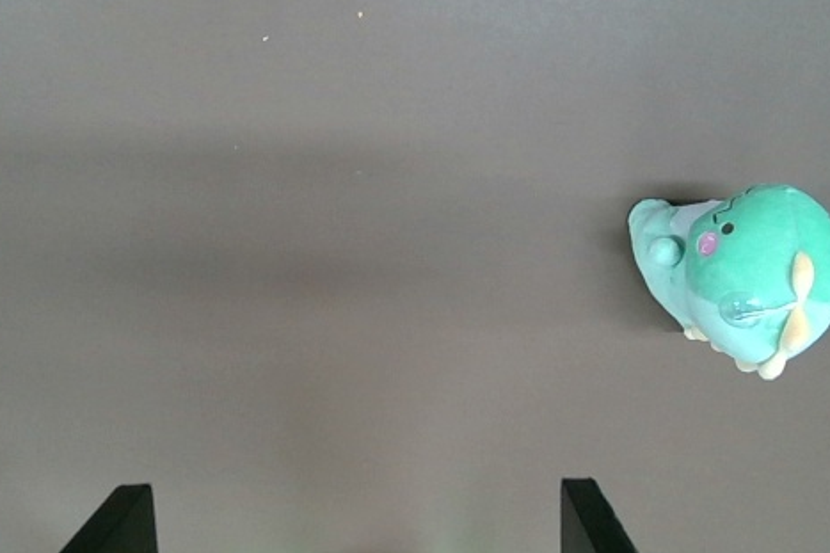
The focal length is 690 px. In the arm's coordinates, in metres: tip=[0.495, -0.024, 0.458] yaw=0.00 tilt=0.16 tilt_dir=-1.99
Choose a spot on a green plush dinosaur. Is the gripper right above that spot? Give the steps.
Green plush dinosaur: at (747, 272)
Spot straight below the gripper: (419, 176)
Error right in the image ~ 0.219 m
Error up in the image ~ -0.036 m
Image right, in the arm's axes = (cos(yaw), sin(yaw)) = (cos(0.00), sin(0.00)) = (1.000, 0.000)
Image up, in the arm's axes = (-sin(yaw), cos(yaw)) = (0.000, 1.000)
Move = error right * image right + error up * image up = 0.219 * (1.000, 0.000) + (-0.036) * (0.000, 1.000) = (0.219, -0.036) m
Target = tip + move = (0.495, -0.024) + (0.219, -0.036) = (0.714, -0.060) m
Distance to move = sqrt(0.219**2 + (-0.036)**2) = 0.222 m
Lined up (within 0.02 m)? 0.222 >= 0.02, so no
